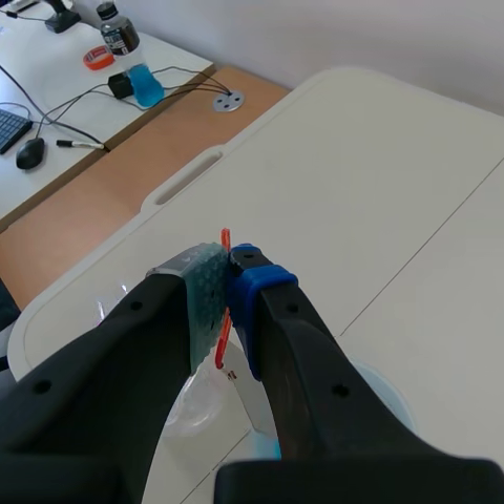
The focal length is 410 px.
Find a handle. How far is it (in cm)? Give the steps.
Pixel: (205, 160)
Opposite edges: (142, 211), (223, 145)
Size in pixels = √((223 − 142)² + (211 − 145)²) = 104 px
Real size ≈ 13.2 cm
Depth = focal length × real size / size in pixels = 410 × 13.2 / 104 = 52.0 cm
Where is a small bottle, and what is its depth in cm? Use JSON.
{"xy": [121, 37], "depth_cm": 84.2}
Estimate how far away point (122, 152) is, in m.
0.914
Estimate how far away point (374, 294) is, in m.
0.361
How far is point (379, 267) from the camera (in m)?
0.374
